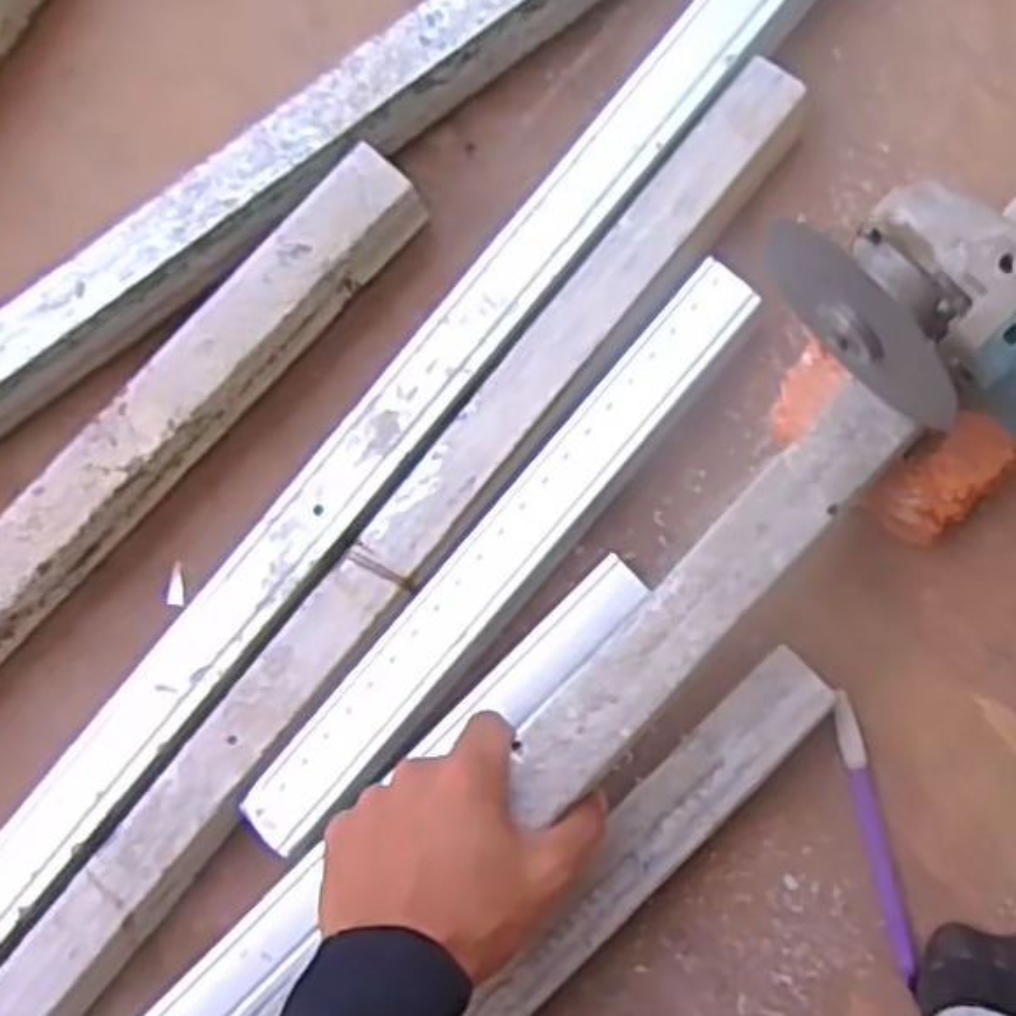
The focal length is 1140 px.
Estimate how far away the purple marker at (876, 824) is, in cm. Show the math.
Edges: (839, 695), (912, 984)
Actual size parallel to the image plane ≈ 14.4 cm
Apparent size = √((912 − 839)² + (984 − 695)²) = 298 px
Depth = focal length × actual size / apparent size = 1140 × 14.4 / 298 = 55.1 cm
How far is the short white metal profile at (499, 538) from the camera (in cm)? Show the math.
Edges: (757, 302), (279, 859)
Actual size parallel to the image plane ≈ 34.9 cm
Apparent size = √((757 − 279)² + (859 − 302)²) = 734 px
Depth = focal length × actual size / apparent size = 1140 × 34.9 / 734 = 54.2 cm
